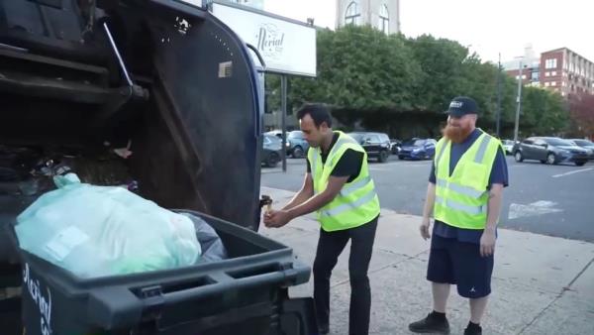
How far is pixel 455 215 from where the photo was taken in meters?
3.04

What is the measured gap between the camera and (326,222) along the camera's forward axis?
9.78 feet

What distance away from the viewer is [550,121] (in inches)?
2055

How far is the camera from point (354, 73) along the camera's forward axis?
29734 millimetres

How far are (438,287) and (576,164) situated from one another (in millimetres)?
21709

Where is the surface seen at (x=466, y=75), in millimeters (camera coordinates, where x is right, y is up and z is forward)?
(11865, 6400, 35719)

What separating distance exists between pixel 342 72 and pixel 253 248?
2845 cm

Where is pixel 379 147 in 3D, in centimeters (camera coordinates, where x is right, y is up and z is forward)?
(342, 84, 2116)

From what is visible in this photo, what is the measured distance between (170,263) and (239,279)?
0.68ft

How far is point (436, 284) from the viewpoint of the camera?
329cm

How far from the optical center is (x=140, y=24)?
11.0 feet

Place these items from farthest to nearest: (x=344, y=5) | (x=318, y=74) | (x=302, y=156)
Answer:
(x=344, y=5)
(x=318, y=74)
(x=302, y=156)

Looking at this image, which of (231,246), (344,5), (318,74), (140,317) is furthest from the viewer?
(344,5)

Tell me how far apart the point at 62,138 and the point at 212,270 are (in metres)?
2.51

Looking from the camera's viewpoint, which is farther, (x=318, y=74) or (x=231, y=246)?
(x=318, y=74)

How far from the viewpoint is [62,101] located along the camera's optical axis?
3.25 metres

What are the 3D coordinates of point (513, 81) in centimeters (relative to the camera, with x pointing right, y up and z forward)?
(1834, 726, 4334)

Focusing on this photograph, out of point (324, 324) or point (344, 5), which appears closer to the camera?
point (324, 324)

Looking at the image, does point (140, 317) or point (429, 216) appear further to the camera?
point (429, 216)

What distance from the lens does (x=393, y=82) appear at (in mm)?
31141

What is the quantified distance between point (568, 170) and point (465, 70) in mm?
18923

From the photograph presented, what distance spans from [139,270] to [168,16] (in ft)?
6.83

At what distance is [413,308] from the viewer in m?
3.77
